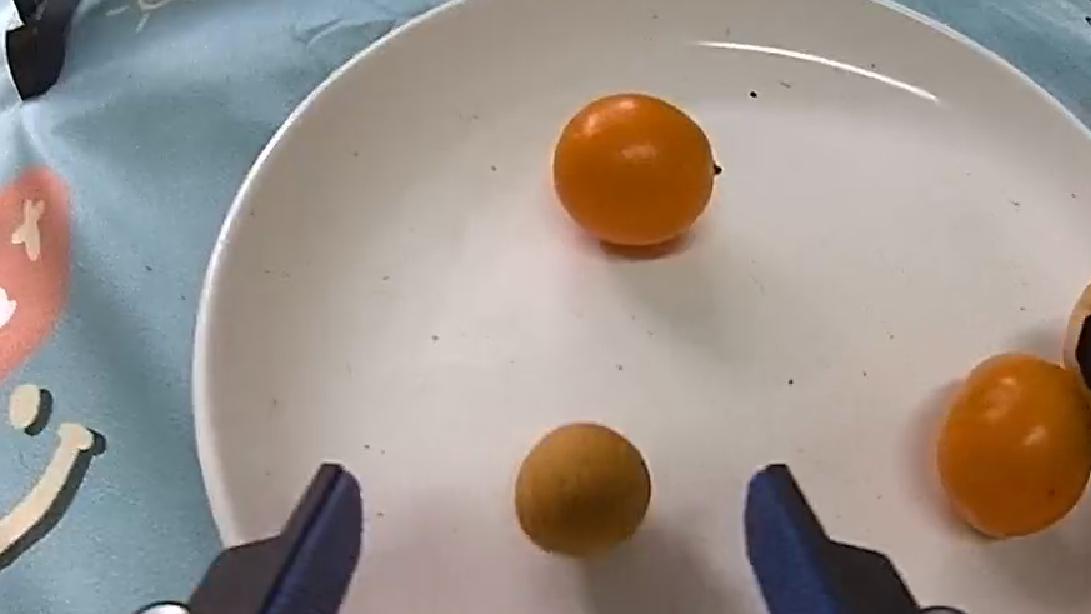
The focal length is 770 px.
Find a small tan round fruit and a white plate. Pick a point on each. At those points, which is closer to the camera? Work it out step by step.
Small tan round fruit: at (581, 487), depth ≈ 13.0 cm
White plate: at (408, 312), depth ≈ 18.5 cm
Comparison: 13.0 < 18.5
Closer to the camera: small tan round fruit
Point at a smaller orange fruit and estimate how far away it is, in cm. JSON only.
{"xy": [1019, 442], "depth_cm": 13.2}
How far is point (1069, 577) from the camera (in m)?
0.140
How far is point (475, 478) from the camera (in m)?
0.160
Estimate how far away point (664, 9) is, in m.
0.237
